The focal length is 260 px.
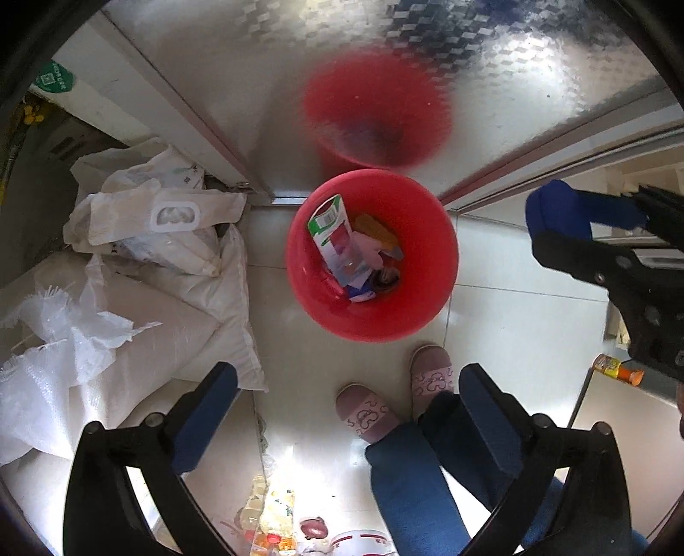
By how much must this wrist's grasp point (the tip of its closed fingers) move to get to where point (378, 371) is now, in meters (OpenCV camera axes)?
(0.073, 0.157, 0.441)

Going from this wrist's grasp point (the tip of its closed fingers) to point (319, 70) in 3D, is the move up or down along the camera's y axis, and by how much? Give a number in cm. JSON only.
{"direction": "up", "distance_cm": 17.1}

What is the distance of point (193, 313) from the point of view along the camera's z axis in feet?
1.163

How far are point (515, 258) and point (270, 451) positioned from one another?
81.8 centimetres

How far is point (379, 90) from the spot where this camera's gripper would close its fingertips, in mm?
174

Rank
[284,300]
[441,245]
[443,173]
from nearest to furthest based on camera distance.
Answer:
[443,173]
[441,245]
[284,300]

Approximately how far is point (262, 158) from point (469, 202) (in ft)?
1.174

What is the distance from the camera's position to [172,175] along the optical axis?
9.27 inches

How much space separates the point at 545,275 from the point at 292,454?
2.810 feet

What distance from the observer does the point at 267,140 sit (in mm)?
226

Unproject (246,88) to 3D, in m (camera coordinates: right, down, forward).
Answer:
(-0.069, -0.138, 0.133)

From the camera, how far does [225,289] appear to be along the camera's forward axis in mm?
389

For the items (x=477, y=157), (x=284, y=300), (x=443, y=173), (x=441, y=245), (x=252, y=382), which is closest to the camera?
(x=477, y=157)

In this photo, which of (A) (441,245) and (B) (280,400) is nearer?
(A) (441,245)

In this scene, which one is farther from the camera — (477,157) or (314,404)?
(314,404)

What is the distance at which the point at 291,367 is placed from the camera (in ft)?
1.816

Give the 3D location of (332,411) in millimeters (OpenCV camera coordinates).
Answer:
(-32, 296, 574)

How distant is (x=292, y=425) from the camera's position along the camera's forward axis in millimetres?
571

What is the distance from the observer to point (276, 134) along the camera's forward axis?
214 millimetres

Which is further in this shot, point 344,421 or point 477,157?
point 344,421

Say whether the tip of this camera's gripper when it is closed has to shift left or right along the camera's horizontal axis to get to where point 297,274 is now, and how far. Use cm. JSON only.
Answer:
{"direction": "left", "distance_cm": 5.7}

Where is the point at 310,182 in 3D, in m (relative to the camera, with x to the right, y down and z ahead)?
(-0.054, -0.159, 0.373)

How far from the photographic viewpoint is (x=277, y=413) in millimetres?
564

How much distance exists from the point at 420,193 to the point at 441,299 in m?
0.141

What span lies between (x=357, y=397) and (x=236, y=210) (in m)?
0.440

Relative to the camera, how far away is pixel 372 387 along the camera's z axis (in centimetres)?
57.4
